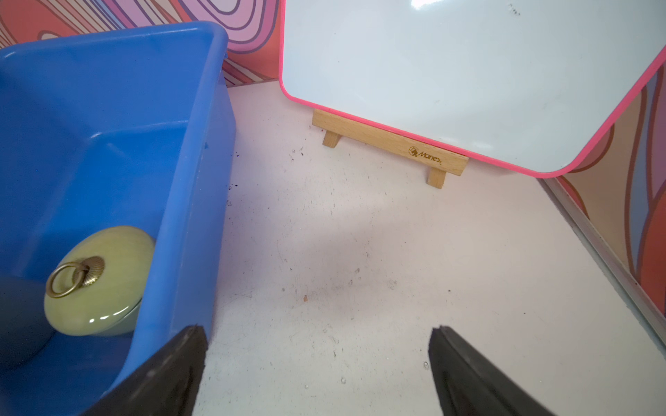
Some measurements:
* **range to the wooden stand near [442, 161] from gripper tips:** 9.4 inches
